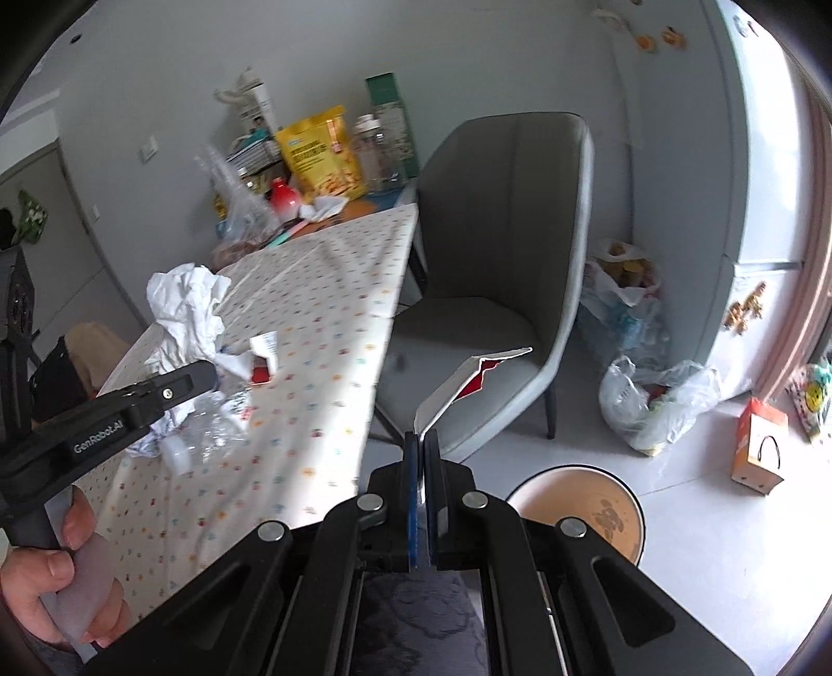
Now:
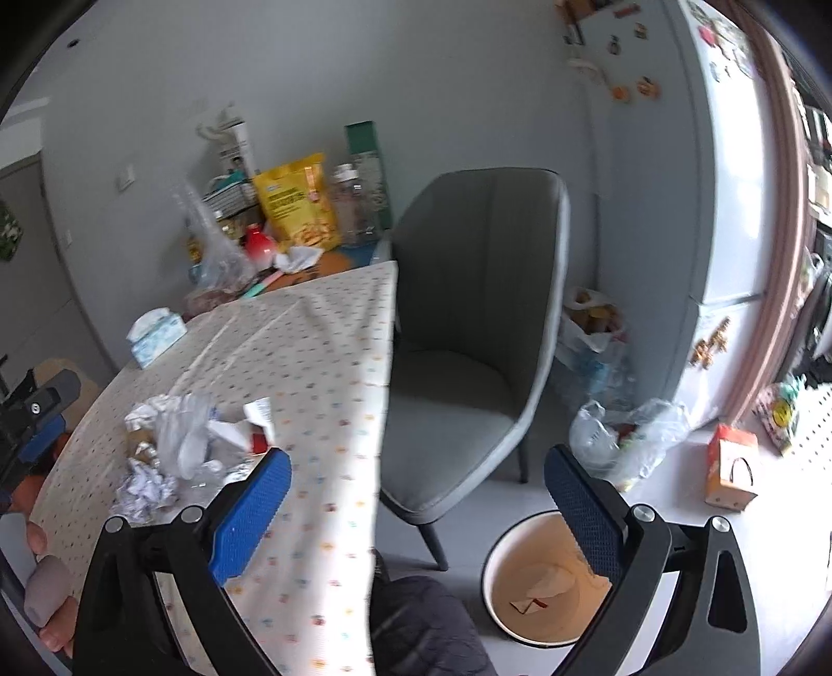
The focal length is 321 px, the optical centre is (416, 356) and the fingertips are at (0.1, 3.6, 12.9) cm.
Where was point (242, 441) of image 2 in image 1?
[243, 371]
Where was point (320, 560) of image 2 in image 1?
[299, 485]
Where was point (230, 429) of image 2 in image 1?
[235, 360]
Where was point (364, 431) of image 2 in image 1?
[362, 359]
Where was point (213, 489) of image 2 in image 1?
[210, 416]
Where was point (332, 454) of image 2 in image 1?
[327, 381]
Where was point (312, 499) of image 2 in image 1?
[300, 425]
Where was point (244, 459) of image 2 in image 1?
[243, 387]
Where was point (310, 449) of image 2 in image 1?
[308, 377]
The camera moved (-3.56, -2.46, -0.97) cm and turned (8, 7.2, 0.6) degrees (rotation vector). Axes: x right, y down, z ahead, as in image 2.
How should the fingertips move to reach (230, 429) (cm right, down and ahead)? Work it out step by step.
Match in image 1: (235, 360)
Lens distortion: large, but it mostly cancels out here
Without the rotation = (235, 360) rotated by (-8, -7.2, -0.6) degrees = (175, 410)
Shift in x = 175 - 230 = -55 px
Pixels from centre = 175 - 416 = -241 px
Depth = (focal length · move right - pixels from centre · move ahead) / shift = (321 · (-3.56) - (-241) · (-0.97)) / (-55) = (-1142.76 - 233.77) / (-55) = -1376.53 / (-55) = 25.0 cm
Right of the camera ≈ -16.8 cm
Down from the camera ≈ 6.5 cm
From the fingertips = (right, down, depth) - fingertips = (-16.8, 6.5, 25.0) - (0.1, 3.6, 12.9) = (-16.9, 2.9, 12.1) cm
Between the fingers? no
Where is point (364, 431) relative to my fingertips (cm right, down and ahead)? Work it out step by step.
Match in image 1: (362, 359)
Lens distortion: small
Without the rotation = (362, 359) rotated by (-8, -7.2, -0.6) degrees = (319, 406)
Shift in x = 319 - 364 = -45 px
Pixels from centre = 319 - 416 = -97 px
Depth = (focal length · move right - pixels from centre · move ahead) / shift = (321 · (-3.56) - (-97) · (-0.97)) / (-45) = (-1142.76 - 94.09) / (-45) = -1236.85 / (-45) = 27.5 cm
Right of the camera = (x - centre x) · depth / focal length = (364 - 416) · 27.5 / 321 = -4.5 cm
Down from the camera = (y - centre y) · depth / focal length = (431 - 356) · 27.5 / 321 = 6.4 cm
From the fingertips = (right, down, depth) - fingertips = (-4.5, 6.4, 27.5) - (0.1, 3.6, 12.9) = (-4.6, 2.8, 14.6) cm
Between the fingers? no
